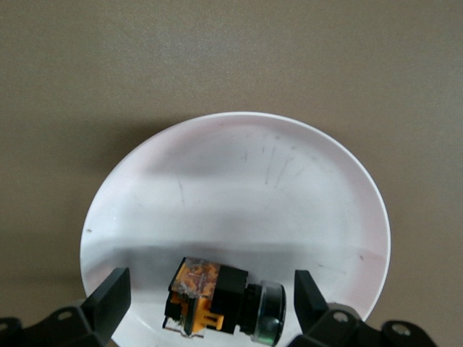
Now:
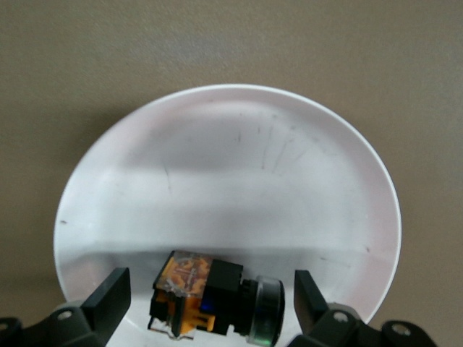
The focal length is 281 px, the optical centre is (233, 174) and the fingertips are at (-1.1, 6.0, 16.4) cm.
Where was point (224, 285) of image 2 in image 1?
[231, 288]
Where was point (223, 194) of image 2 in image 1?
[231, 205]
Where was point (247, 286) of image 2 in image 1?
[252, 290]
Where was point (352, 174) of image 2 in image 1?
[347, 190]
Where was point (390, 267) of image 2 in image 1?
[381, 274]
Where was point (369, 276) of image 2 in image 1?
[362, 282]
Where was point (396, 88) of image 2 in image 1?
[384, 113]
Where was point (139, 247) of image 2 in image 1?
[155, 248]
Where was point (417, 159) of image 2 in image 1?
[404, 176]
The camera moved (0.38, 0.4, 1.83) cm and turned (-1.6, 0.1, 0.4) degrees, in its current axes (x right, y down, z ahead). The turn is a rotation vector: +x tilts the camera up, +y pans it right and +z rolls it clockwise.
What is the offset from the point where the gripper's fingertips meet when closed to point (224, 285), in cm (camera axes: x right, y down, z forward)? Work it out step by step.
Match in image 1: (231, 288)
Lens distortion: small
Without the rotation = (231, 288) rotated by (1.6, -0.1, -0.4) degrees = (231, 279)
Shift in x = 231 - 224 = 7 px, too small to triangulate
Estimated depth ≈ 14.5 cm
Right of the camera = (x - centre x) × depth / focal length = (224 - 233) × 14.5 / 281 = -0.5 cm
Down from the camera = (y - centre y) × depth / focal length = (285 - 174) × 14.5 / 281 = 5.7 cm
Offset = (right, down, depth) - fingertips = (-0.5, 5.7, 14.5) - (-1.1, 6.0, 16.4) = (0.6, -0.3, -1.9) cm
Would closing now pinch that exact spot? yes
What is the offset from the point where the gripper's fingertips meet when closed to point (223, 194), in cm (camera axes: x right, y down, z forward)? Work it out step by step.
Match in image 1: (231, 205)
Lens distortion: small
Without the rotation = (231, 205) rotated by (1.6, -0.1, -0.4) degrees = (231, 197)
Shift in x = 231 - 223 = 8 px, too small to triangulate
Estimated depth ≈ 15.8 cm
Right of the camera = (x - centre x) × depth / focal length = (223 - 233) × 15.8 / 281 = -0.6 cm
Down from the camera = (y - centre y) × depth / focal length = (194 - 174) × 15.8 / 281 = 1.1 cm
Offset = (right, down, depth) - fingertips = (-0.6, 1.1, 15.8) - (-1.1, 6.0, 16.4) = (0.5, -4.9, -0.6) cm
Would closing now pinch that exact spot? no
